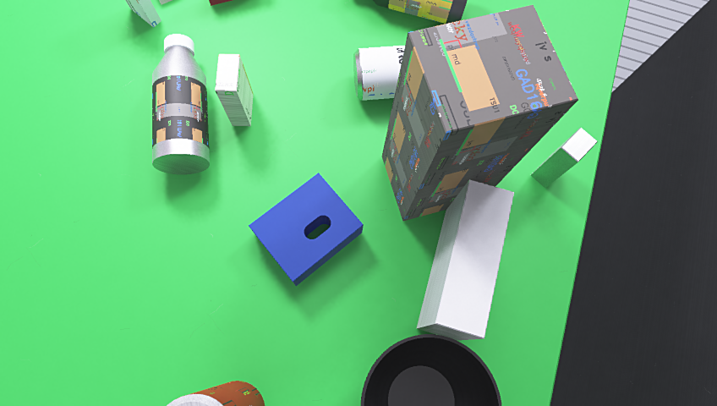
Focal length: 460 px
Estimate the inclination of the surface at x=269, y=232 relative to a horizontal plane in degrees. 0°
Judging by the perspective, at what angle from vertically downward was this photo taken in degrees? 18°
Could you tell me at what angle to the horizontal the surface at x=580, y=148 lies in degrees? 0°
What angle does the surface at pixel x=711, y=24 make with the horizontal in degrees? 90°
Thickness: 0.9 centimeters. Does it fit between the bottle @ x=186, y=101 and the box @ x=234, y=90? yes
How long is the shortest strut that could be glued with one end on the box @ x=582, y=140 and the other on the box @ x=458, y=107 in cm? 5.8 centimeters
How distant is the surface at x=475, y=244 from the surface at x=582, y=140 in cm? 15.5 centimeters
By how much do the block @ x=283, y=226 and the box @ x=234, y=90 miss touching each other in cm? 9.8 centimeters
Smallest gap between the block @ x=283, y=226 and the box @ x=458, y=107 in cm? 4.4 centimeters
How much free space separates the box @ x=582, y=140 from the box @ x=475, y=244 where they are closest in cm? 7.6 centimeters
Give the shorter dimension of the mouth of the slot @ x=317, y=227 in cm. 1.5 centimeters
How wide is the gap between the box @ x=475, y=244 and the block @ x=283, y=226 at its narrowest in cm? 7.6 centimeters
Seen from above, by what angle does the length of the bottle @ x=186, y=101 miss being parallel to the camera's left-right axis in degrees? 82°
